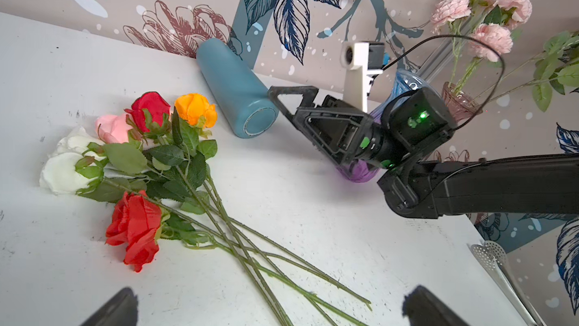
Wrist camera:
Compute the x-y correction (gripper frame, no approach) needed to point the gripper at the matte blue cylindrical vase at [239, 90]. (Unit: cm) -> 5.2 cm left, then 5.6 cm down
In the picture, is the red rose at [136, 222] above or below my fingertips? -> above
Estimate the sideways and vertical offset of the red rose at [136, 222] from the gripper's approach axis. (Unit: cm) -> 14.5 cm left, then 12.0 cm down
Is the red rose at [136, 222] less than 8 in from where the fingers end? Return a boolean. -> false
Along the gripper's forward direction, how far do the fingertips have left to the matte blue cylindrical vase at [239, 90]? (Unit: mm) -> 423 mm
